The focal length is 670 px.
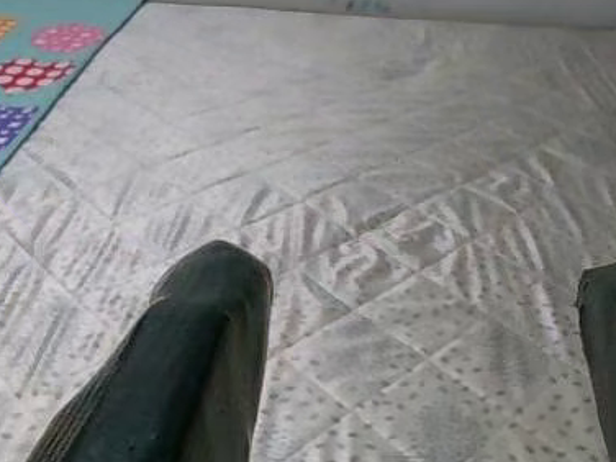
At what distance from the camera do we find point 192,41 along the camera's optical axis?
4.040ft

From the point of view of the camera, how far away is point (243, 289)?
0.086 metres

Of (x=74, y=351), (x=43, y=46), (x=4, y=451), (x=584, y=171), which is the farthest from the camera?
(x=43, y=46)

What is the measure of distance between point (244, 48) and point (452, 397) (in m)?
0.824

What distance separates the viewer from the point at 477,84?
1.111m

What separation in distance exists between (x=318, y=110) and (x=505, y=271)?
1.392 ft

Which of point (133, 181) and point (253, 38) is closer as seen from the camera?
point (133, 181)

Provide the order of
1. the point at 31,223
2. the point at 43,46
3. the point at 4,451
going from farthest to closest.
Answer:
the point at 43,46
the point at 31,223
the point at 4,451

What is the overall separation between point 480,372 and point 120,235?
41.9 centimetres

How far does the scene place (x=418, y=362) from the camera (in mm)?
606

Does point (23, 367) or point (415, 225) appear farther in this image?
point (415, 225)

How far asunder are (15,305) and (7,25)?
2.481 ft

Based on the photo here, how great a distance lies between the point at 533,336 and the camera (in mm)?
634

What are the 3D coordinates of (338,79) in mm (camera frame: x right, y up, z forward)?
(51, 249, 1115)

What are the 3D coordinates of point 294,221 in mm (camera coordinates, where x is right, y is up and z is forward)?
(-15, 9, 786)

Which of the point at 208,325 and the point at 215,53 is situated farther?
the point at 215,53

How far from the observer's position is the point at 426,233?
0.771 metres

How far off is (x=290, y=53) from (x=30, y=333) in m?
0.729

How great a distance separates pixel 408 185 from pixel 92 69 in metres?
0.578

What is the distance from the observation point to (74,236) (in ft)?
2.498

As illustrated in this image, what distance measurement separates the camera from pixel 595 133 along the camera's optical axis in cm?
97.9

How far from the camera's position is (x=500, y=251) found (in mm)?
744

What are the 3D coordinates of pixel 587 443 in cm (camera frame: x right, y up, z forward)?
(23.2, -17.7, 53.3)
